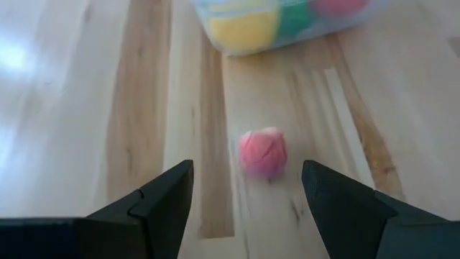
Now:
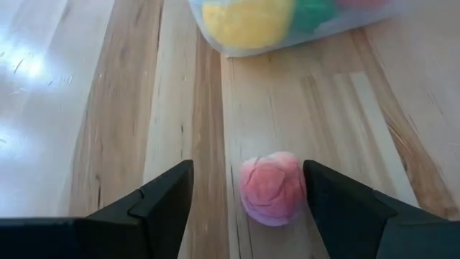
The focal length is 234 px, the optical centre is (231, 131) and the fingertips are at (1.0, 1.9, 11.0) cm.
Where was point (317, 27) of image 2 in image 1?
[299, 33]
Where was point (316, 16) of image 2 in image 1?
[298, 25]
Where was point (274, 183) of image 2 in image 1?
[264, 146]
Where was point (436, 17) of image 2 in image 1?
[394, 26]
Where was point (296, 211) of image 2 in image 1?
[280, 166]
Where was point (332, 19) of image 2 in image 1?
[311, 27]
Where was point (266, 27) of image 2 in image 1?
[258, 33]
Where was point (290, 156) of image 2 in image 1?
[276, 129]
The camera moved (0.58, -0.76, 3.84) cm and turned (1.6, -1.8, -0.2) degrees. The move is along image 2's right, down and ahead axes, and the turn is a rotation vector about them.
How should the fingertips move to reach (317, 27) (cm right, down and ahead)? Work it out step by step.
In image 1: (299, 33)
Lens distortion: small
Without the rotation = (299, 33) rotated by (-1.6, 1.8, 0.2) degrees = (307, 40)
Disparity in y = 40 − 27 = 13 px
Pixels from centre = 40 − 131 = -91 px
Depth = (focal length × move down − pixels from centre × move ahead) ÷ disparity = (234 × (-0.76) − (-91) × 3.84) ÷ 13 = (-177.84 − (-349.44)) ÷ 13 = 171.6 ÷ 13 = 13.2 cm
Right of the camera = (x − centre x) × depth ÷ focal length = (317 − 231) × 13.2 ÷ 234 = 4.9 cm
Down from the camera = (y − centre y) × depth ÷ focal length = (27 − 131) × 13.2 ÷ 234 = -5.9 cm
Offset = (right, down, depth) − fingertips = (4.9, -5.9, 13.2) − (1.0, 1.9, 11.0) = (3.9, -7.8, 2.2) cm
Between the fingers? no
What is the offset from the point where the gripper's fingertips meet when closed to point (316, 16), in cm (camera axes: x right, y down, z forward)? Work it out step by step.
In image 1: (298, 25)
Lens distortion: small
Without the rotation = (298, 25) rotated by (-1.6, 1.8, 0.2) degrees = (306, 32)
Disparity in y = 32 − 16 = 16 px
Pixels from centre = 32 − 131 = -99 px
Depth = (focal length × move down − pixels from centre × move ahead) ÷ disparity = (234 × (-0.76) − (-99) × 3.84) ÷ 16 = (-177.84 − (-380.16)) ÷ 16 = 202.32 ÷ 16 = 12.6 cm
Right of the camera = (x − centre x) × depth ÷ focal length = (316 − 231) × 12.6 ÷ 234 = 4.6 cm
Down from the camera = (y − centre y) × depth ÷ focal length = (16 − 131) × 12.6 ÷ 234 = -6.2 cm
Offset = (right, down, depth) − fingertips = (4.6, -6.2, 12.6) − (1.0, 1.9, 11.0) = (3.6, -8.1, 1.6) cm
Between the fingers? no
